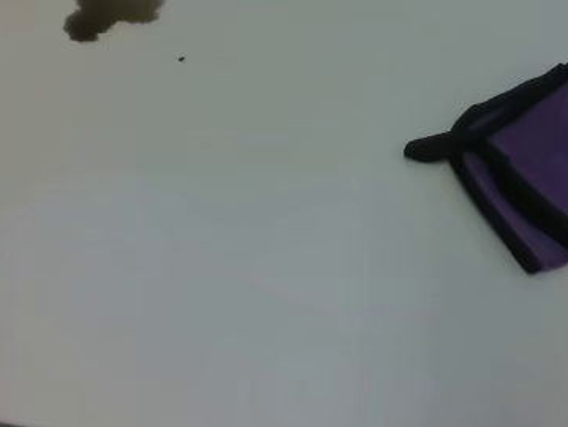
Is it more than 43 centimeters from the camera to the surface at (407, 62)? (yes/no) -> Yes.
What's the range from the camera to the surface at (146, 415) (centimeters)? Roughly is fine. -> 49 centimeters or so.
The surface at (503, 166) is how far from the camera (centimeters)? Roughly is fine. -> I'd estimate 54 centimeters.
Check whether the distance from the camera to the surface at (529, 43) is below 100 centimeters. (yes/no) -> Yes.
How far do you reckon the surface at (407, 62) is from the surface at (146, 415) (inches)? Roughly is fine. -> Just about 10 inches.
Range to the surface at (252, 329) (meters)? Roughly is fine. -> About 0.51 meters.
